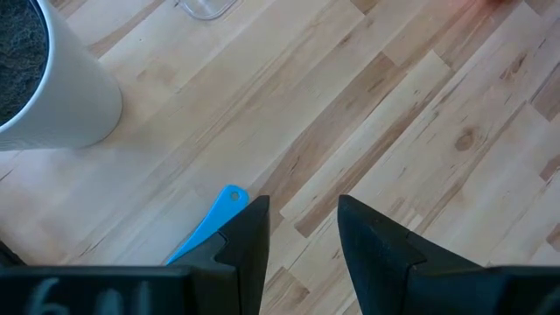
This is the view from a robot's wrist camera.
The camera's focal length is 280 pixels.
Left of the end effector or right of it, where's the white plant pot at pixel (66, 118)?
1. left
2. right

1

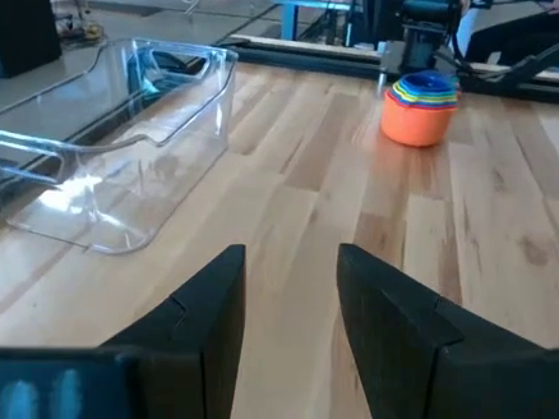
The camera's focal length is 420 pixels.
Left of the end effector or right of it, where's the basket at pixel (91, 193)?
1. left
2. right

1

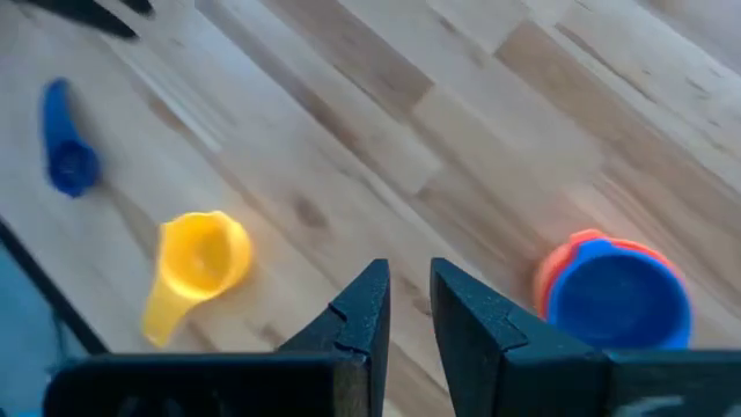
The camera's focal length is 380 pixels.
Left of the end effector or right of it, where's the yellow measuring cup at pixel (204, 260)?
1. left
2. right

1

